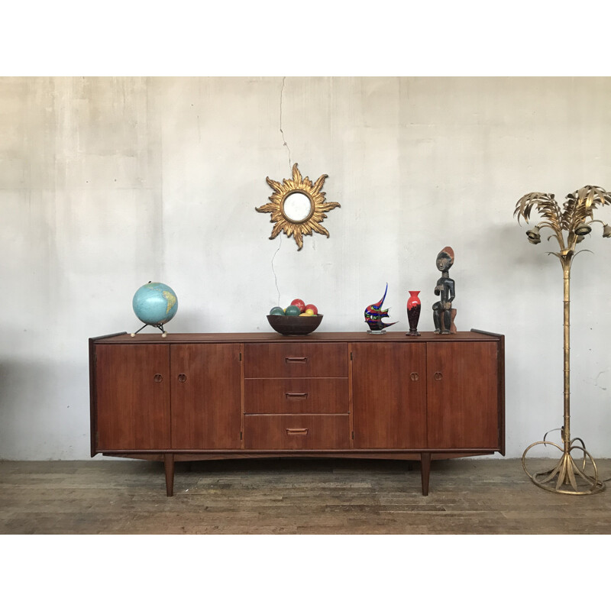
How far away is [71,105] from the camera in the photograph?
3678 mm

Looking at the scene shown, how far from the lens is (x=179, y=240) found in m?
3.68

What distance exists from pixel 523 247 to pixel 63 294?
3539 mm

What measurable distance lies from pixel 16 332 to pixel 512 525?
3.66 metres

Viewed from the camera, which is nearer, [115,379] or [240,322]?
[115,379]

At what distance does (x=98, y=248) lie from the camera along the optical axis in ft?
12.1

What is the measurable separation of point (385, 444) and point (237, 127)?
2525 mm

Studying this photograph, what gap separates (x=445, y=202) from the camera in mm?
3650

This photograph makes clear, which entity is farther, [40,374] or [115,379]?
[40,374]

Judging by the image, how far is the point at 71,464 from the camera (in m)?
3.59

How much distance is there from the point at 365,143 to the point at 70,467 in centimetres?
326

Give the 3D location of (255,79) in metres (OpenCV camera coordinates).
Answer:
(-0.38, -1.71, 3.64)

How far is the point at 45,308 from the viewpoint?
146 inches

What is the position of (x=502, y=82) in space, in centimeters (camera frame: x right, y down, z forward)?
(148, -168, 362)

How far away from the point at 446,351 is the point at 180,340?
5.41 feet

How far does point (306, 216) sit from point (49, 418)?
251cm

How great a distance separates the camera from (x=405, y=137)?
12.0ft

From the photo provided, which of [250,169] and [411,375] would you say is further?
[250,169]

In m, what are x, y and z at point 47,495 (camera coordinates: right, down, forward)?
(-1.62, 1.20, 3.03)

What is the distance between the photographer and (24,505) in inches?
113

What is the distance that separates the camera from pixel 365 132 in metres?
3.64
